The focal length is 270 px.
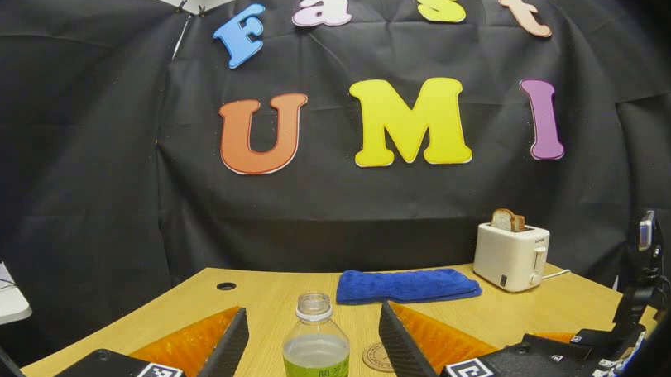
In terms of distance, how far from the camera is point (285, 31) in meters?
0.821

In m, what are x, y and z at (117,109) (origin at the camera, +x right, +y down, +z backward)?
(-0.720, -0.320, -0.627)

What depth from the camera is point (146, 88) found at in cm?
74.0

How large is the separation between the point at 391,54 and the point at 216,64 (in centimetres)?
64.5

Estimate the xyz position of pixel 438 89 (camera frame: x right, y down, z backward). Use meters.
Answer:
(0.307, -0.330, -0.691)

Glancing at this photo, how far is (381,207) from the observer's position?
2.262ft

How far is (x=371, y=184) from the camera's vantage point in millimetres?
701

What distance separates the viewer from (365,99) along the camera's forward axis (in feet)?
2.374

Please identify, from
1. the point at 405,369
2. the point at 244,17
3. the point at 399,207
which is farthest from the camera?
the point at 244,17

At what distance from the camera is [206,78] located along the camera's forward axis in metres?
0.830

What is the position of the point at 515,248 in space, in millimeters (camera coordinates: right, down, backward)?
(404, 142, -474)

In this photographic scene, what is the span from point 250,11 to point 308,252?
3.683 ft

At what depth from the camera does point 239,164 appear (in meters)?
0.765

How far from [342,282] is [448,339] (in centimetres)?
48.5

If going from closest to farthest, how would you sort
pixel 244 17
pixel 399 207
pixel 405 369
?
pixel 405 369 → pixel 399 207 → pixel 244 17

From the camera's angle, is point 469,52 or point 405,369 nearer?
point 405,369

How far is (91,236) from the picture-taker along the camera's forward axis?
0.508 m

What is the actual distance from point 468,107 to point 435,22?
0.395 meters

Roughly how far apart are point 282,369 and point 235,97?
878 millimetres

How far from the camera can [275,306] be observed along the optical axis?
0.484 meters

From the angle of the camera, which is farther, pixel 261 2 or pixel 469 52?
pixel 261 2

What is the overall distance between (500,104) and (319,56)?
607 mm

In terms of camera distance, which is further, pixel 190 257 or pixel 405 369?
pixel 190 257
